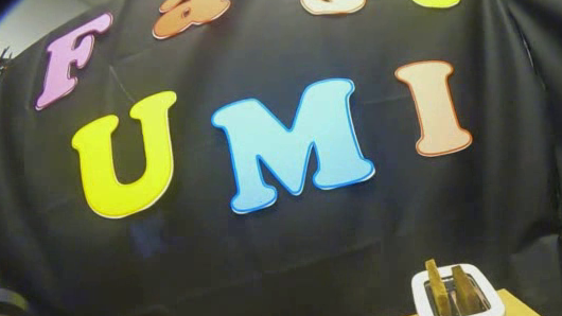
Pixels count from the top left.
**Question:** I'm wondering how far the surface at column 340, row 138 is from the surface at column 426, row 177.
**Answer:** 26.3 cm

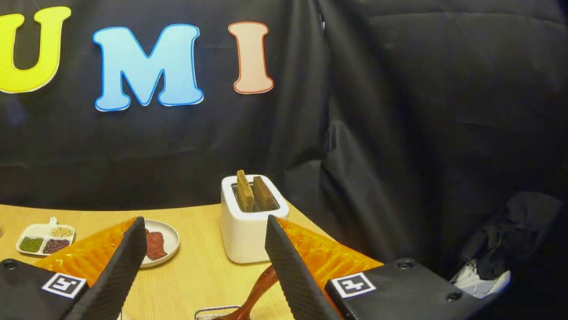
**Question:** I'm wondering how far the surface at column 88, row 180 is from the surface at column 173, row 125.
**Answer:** 39.7 cm

